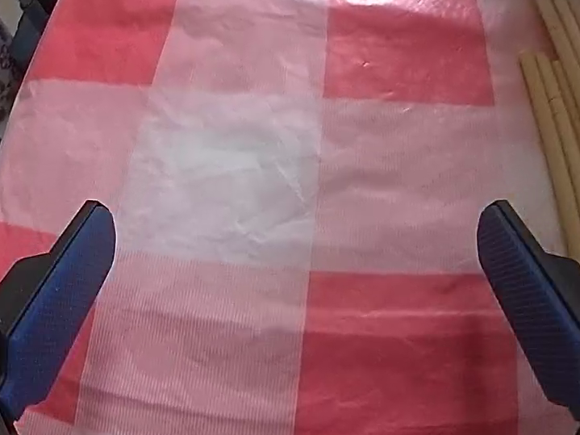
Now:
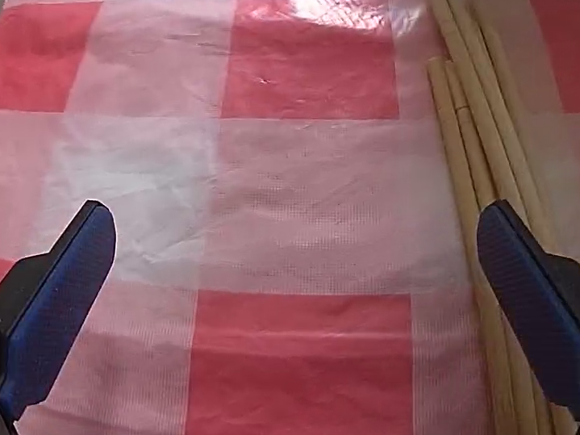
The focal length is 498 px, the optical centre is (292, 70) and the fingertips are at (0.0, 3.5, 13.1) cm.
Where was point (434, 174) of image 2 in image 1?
[532, 161]
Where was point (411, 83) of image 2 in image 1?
[503, 73]
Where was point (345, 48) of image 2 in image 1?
[440, 35]
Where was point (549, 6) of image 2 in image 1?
out of view
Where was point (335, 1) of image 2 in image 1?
out of view
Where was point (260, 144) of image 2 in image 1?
[364, 126]
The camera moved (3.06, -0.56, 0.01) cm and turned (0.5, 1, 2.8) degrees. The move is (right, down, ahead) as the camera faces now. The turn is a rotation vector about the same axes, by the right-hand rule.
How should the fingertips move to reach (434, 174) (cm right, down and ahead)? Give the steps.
Same point in image 1: (532, 161)
Lens distortion: too large to triangulate
Estimated depth ~ 14.1 cm
Right of the camera ~ 4.2 cm
Down from the camera ~ 3.1 cm
From the fingertips = (right, down, depth) - fingertips = (4.2, 3.1, 14.1) - (0.0, 3.5, 13.1) = (4.2, -0.4, 1.0) cm
Between the fingers? maybe
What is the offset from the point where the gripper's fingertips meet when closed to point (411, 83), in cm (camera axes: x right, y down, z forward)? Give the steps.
Same point in image 1: (503, 73)
Lens distortion: too large to triangulate
Estimated depth ~ 16.1 cm
Right of the camera = (x - centre x) * depth / focal length = (411 - 292) * 16.1 / 498 = 3.8 cm
Down from the camera = (y - centre y) * depth / focal length = (83 - 70) * 16.1 / 498 = 0.4 cm
From the fingertips = (right, down, depth) - fingertips = (3.8, 0.4, 16.1) - (0.0, 3.5, 13.1) = (3.8, -3.1, 3.0) cm
Between the fingers? no
